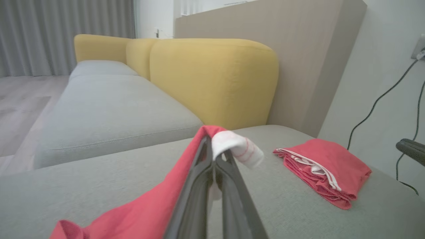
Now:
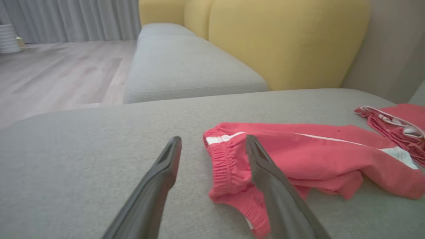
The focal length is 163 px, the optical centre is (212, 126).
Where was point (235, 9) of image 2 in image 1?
[171, 55]
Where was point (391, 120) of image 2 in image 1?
[301, 159]
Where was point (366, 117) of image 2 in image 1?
[282, 158]
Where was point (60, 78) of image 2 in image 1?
out of view
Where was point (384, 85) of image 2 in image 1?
[299, 119]
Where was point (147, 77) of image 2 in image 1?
[67, 130]
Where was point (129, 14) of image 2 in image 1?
[63, 49]
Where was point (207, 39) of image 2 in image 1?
[148, 78]
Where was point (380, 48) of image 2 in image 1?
[290, 90]
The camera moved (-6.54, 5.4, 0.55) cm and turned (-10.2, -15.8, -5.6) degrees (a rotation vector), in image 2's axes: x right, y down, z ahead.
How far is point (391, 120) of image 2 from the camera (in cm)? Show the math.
Match in image 1: (301, 159)
Lens distortion: too large to triangulate
Depth ≈ 31.6 cm
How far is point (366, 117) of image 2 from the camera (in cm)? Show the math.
Match in image 1: (282, 158)
Lens distortion: too large to triangulate
Depth ≈ 35.8 cm
